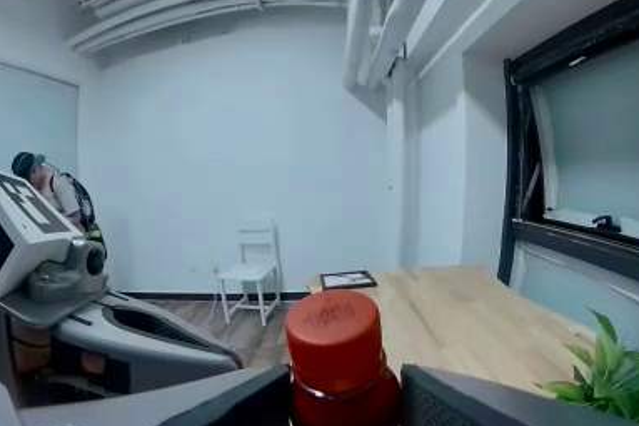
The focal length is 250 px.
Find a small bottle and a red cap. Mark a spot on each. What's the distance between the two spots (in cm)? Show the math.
Small bottle: at (344, 393), depth ≈ 7.3 cm
Red cap: at (332, 329), depth ≈ 7.1 cm
Gap across the image ≈ 2.3 cm
Depth gap = 7.3 - 7.1 = 0.2 cm
Total distance = √(gap across the image² + depth gap²) = √(2.3² + 0.2²) = 2.3 cm
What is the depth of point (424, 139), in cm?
171.6
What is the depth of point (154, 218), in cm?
221.7
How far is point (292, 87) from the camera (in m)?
2.018
